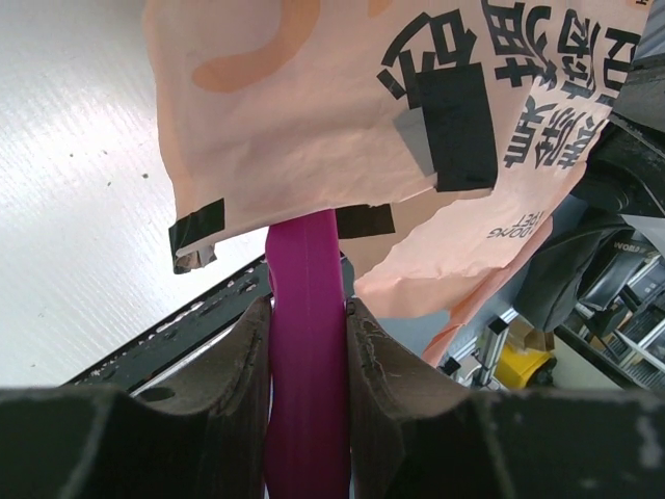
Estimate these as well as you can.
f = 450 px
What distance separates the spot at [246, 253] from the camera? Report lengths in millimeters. about 333 millimeters
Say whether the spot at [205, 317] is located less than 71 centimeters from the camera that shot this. yes
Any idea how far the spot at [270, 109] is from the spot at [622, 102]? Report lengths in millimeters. about 193 millimeters
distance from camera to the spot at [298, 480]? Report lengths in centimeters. about 10.2 centimeters
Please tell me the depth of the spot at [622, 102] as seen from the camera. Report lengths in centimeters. about 22.5 centimeters
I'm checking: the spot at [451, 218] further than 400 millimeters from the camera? no
